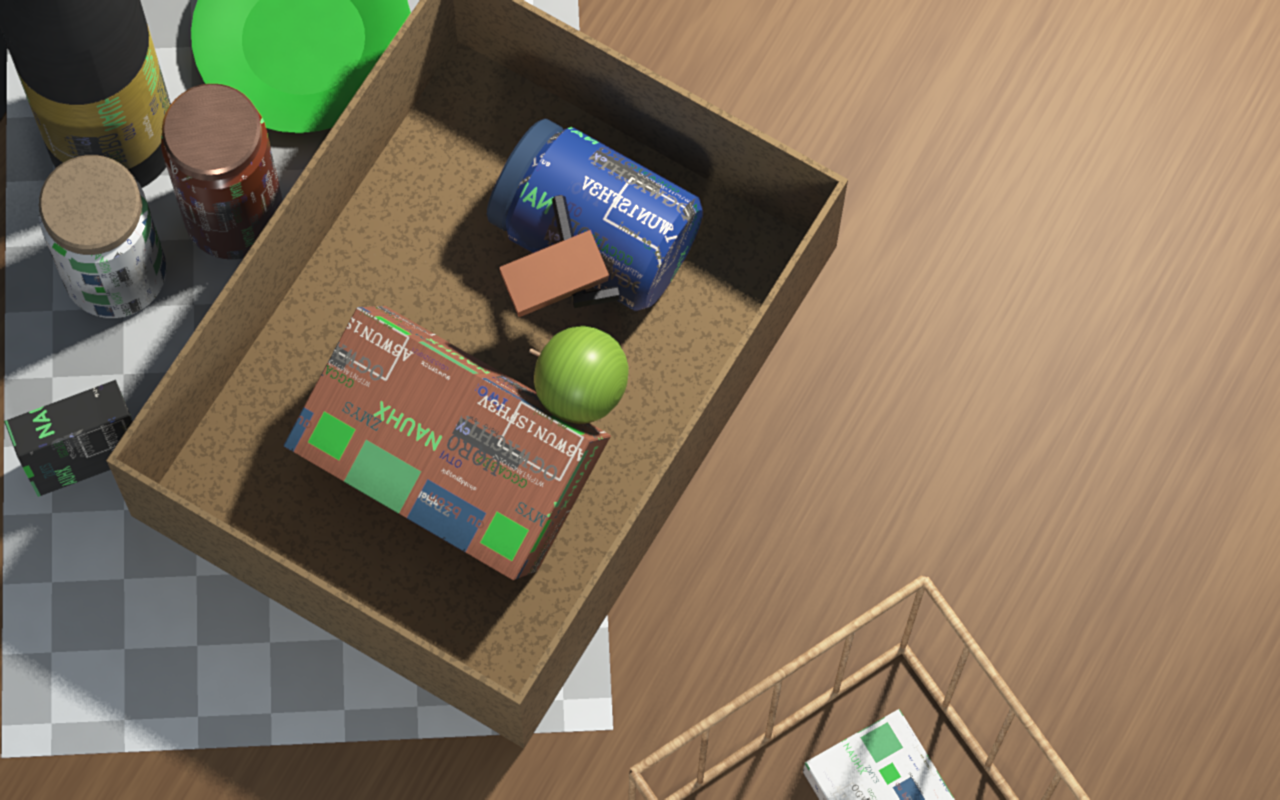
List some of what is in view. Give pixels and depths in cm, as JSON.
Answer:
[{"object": "jar", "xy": [601, 202], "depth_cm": 228.2}]

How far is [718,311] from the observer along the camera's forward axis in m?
2.349

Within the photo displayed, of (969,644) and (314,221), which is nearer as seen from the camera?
(969,644)

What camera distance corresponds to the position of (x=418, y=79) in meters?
2.371

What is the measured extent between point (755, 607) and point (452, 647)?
0.197 meters

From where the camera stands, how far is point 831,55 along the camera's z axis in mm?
2412

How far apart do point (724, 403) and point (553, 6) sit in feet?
1.086

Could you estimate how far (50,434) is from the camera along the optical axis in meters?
2.229

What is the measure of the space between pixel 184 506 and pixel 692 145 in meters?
0.423

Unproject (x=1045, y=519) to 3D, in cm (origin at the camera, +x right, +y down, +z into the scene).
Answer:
(26.5, 7.8, 230.9)

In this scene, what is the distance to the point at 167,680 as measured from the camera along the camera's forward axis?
2.269 m

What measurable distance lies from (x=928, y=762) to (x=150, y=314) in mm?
594

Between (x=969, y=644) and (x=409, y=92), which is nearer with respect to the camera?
(x=969, y=644)

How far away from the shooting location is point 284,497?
2305mm

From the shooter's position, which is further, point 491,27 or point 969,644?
point 491,27

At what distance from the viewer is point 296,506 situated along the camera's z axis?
230.4cm

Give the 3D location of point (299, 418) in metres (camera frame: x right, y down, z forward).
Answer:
(-0.217, 0.012, 2.251)

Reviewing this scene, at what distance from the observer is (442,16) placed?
2345 mm
